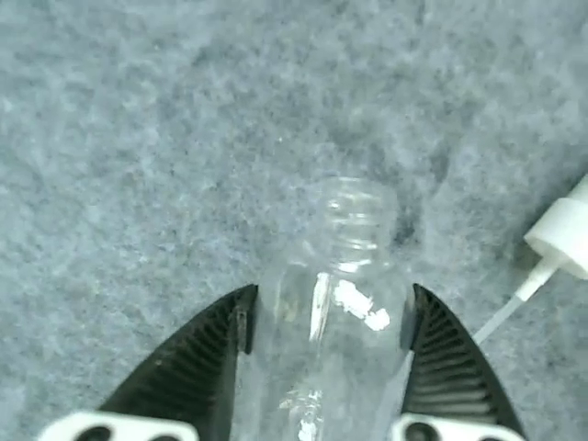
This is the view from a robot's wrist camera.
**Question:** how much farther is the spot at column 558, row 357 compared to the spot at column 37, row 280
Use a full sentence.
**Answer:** The depth of the spot at column 558, row 357 exceeds that of the spot at column 37, row 280 by 2.1 centimeters.

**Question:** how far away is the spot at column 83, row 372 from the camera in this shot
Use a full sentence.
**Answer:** The spot at column 83, row 372 lies at roughly 14.2 centimeters from the camera.

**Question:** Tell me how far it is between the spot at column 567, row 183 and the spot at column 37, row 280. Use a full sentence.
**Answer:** The 3D distance between the spot at column 567, row 183 and the spot at column 37, row 280 comes to 18.1 centimeters.

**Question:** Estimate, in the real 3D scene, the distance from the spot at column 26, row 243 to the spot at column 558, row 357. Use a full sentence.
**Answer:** In the real scene, the spot at column 26, row 243 and the spot at column 558, row 357 are separated by 19.1 centimeters, point to point.

